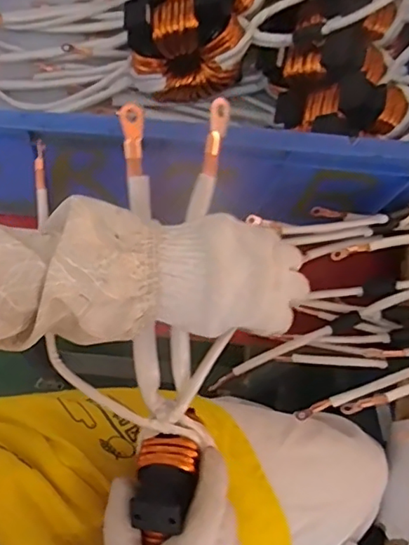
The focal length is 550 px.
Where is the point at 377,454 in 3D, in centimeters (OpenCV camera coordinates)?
(16.3, 17.8, 55.4)

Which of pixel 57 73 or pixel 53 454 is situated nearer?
pixel 53 454

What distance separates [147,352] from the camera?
413mm

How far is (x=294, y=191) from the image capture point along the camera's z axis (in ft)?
1.99

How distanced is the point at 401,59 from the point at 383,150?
18.6 cm

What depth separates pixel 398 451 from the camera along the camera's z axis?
0.56 metres

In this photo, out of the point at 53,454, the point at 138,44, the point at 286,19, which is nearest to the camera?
the point at 53,454

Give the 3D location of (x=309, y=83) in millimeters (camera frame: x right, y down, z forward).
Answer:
(105, -197, 638)

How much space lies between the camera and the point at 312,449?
0.53 m

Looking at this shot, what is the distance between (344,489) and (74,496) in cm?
25.1

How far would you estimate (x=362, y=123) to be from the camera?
0.61 meters

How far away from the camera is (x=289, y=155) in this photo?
0.54m

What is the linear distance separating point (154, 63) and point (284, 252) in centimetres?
35.2

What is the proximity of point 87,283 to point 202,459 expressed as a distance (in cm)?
16.3

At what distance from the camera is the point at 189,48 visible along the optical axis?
0.61 meters

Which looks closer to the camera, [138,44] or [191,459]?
[191,459]

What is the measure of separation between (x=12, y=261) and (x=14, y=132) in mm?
209

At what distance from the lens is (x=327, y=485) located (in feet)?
1.69

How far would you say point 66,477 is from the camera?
435 millimetres

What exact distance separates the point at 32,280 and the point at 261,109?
482 mm

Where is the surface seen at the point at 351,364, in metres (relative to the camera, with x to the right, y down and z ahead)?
(0.147, 0.099, 0.602)

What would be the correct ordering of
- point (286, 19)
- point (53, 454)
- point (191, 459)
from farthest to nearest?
point (286, 19)
point (53, 454)
point (191, 459)
